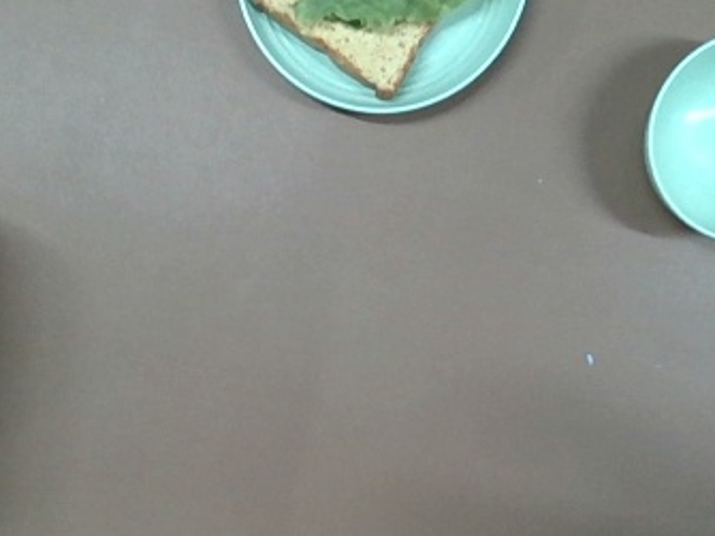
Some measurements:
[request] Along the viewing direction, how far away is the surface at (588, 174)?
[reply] The surface at (588, 174) sits about 600mm away.
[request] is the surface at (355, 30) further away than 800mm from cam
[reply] nope
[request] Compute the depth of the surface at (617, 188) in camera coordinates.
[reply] Roughly 600mm.
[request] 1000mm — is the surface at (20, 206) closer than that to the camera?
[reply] yep
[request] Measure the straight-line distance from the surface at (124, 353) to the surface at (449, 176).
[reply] Around 272mm.
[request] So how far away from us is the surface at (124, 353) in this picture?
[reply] 611mm or so.
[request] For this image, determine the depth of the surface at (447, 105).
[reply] Roughly 602mm.
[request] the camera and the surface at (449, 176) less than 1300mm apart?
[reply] yep
